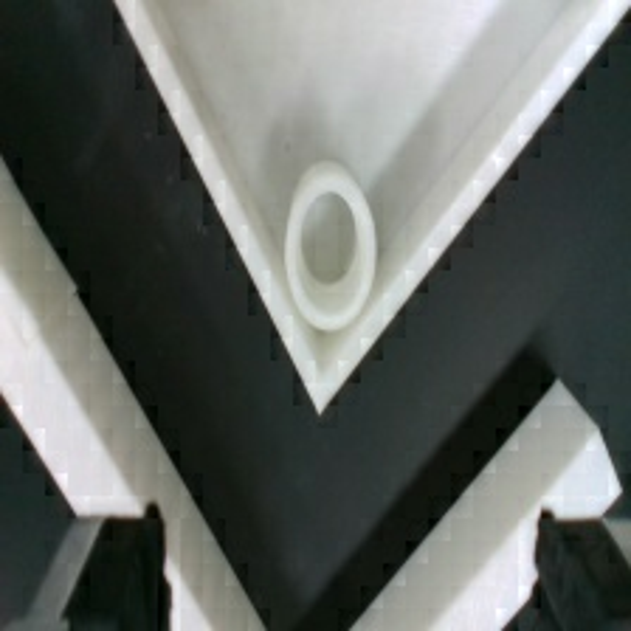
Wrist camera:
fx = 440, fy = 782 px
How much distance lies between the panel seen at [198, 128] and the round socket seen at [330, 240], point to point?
Roughly 5.8 centimeters.
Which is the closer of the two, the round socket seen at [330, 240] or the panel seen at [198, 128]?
The panel.
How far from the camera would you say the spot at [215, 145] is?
Roughly 15.8 centimeters.
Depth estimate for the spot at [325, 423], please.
Roughly 19.8 centimeters.
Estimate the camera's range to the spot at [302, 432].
Roughly 19.8 centimeters.
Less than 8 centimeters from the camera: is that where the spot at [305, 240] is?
No.
